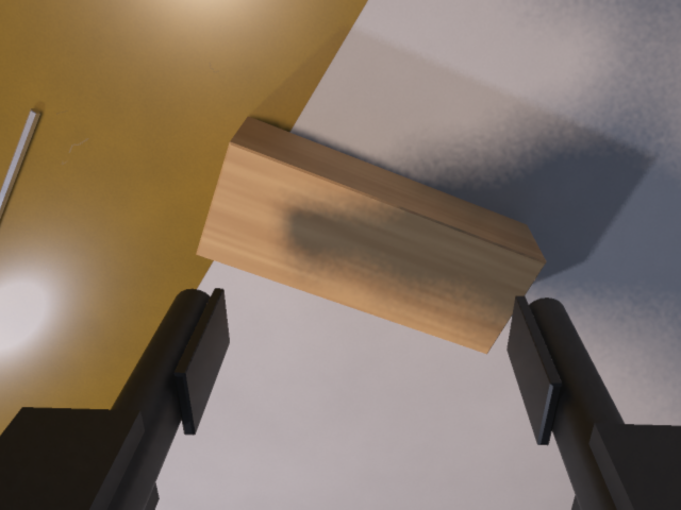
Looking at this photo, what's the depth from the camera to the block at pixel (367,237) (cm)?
It's 19.5 centimetres away.

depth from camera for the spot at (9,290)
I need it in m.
The depth is 0.251 metres.

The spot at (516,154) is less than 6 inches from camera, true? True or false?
False.

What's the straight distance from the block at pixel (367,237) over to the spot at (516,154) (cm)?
About 6.5 centimetres, straight-line.

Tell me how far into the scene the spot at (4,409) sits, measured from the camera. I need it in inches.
11.2 inches, roughly.

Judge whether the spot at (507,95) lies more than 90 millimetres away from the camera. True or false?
True.

